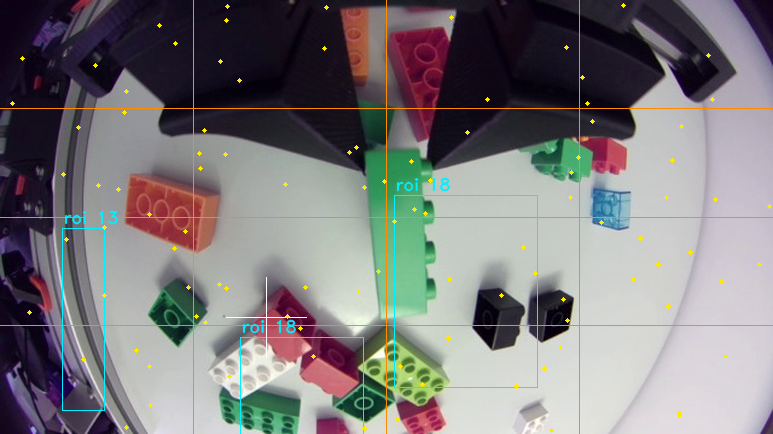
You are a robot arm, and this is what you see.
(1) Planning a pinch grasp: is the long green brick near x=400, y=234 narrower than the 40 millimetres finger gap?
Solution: yes
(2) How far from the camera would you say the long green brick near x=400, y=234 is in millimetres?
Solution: about 109 millimetres
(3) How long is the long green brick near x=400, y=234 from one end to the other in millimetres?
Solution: about 69 millimetres
